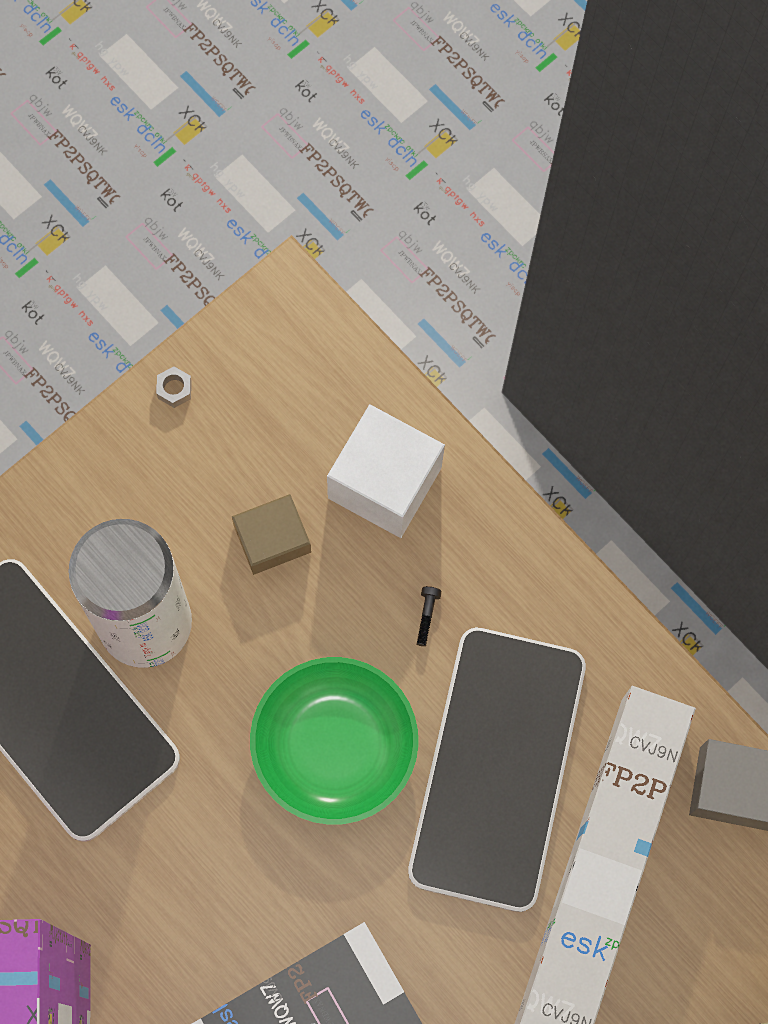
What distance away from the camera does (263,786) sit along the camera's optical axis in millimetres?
1142

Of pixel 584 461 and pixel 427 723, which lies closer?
pixel 427 723

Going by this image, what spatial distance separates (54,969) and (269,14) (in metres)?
1.435

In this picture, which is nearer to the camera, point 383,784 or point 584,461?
point 383,784

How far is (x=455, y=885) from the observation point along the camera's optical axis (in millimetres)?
1140

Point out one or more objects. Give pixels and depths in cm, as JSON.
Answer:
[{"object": "phone", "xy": [71, 715], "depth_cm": 116.1}, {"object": "bowl", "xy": [334, 740], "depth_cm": 116.4}]

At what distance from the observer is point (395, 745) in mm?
1160

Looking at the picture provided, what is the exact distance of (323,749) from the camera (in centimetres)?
116.2

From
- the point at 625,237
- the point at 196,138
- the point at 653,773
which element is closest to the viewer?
the point at 653,773

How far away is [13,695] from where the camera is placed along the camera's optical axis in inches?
45.80

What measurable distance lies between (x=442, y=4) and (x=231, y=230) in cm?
34.0

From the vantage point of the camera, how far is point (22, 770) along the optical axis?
115.3 cm

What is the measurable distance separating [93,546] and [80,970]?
224 millimetres

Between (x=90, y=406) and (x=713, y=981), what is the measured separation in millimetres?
479

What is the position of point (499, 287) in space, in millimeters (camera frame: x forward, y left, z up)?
(2142, -118, 230)

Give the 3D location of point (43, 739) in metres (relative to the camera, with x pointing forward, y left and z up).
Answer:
(1.157, 0.188, -0.126)

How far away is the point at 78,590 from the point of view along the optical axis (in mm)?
1052

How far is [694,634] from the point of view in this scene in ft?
6.727
